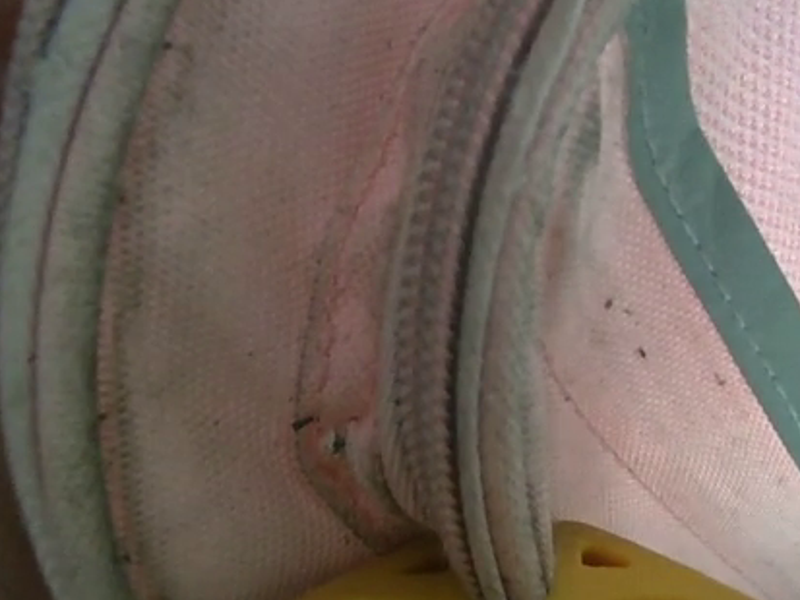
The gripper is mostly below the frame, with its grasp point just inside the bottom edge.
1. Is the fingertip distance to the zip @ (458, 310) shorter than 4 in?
yes
